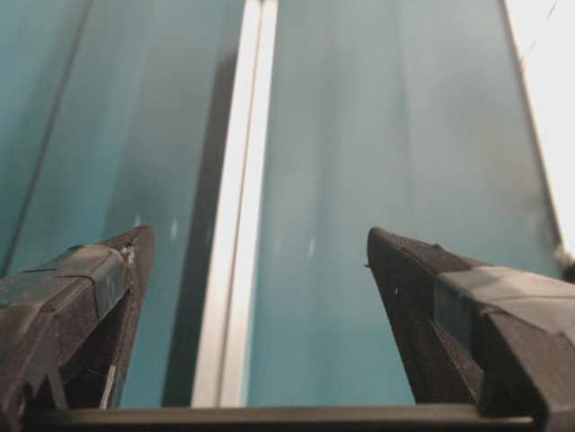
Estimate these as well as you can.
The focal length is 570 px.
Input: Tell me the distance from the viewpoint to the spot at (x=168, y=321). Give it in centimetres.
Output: 44.0 centimeters.
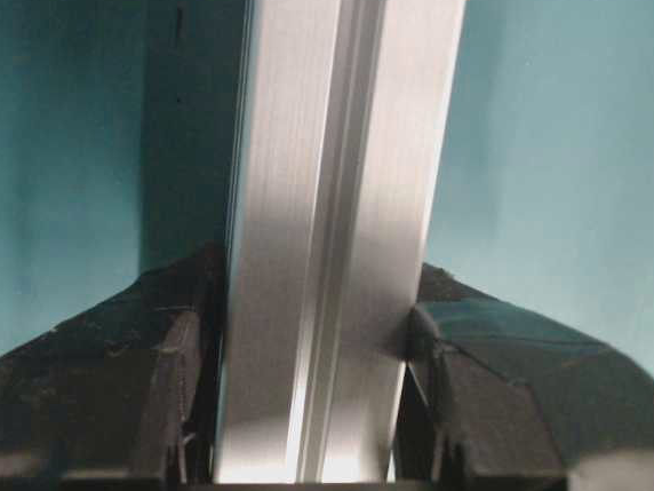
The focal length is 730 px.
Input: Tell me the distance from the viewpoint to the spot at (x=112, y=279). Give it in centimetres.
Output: 14.8 centimeters.
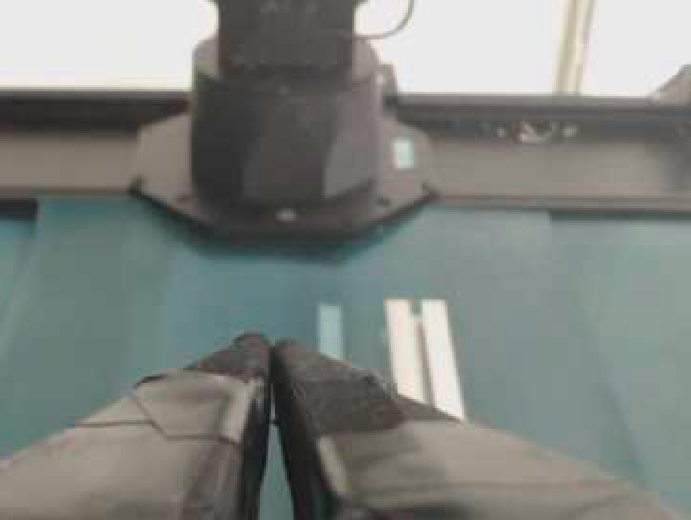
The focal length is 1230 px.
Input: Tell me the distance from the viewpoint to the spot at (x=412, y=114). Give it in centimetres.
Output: 104.4 centimeters.
